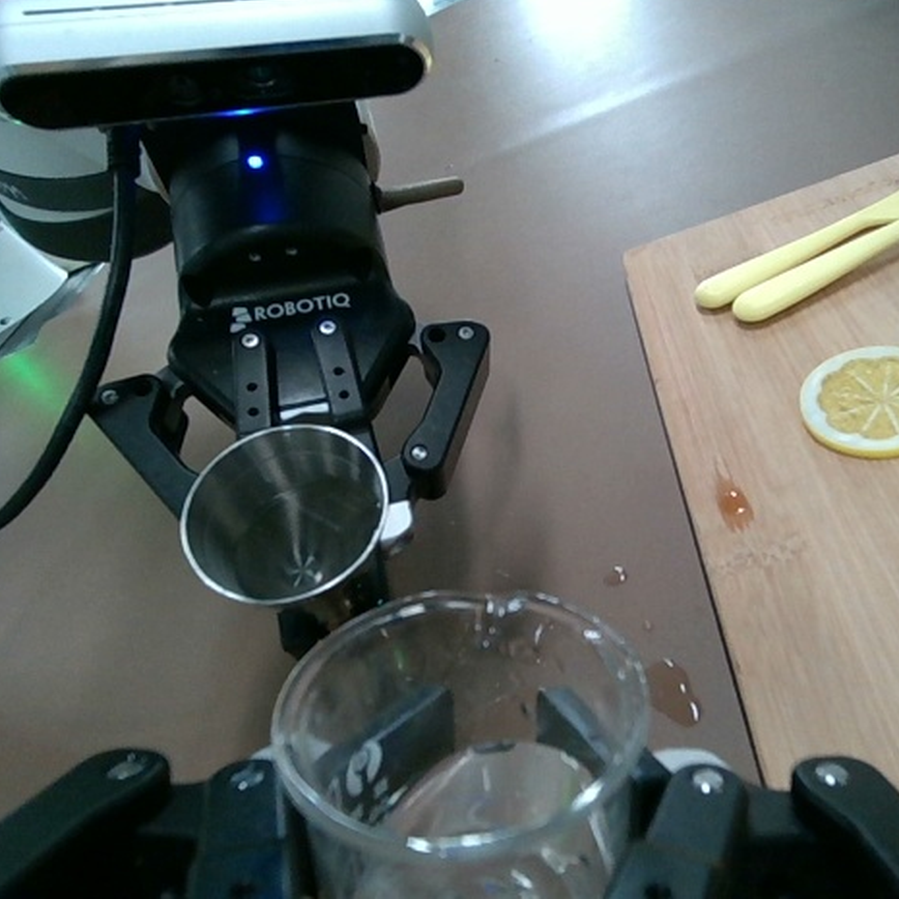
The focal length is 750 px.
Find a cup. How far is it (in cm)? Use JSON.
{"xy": [459, 735], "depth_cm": 14.7}
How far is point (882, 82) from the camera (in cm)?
51.9
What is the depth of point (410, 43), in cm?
18.2
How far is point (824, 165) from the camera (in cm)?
46.5
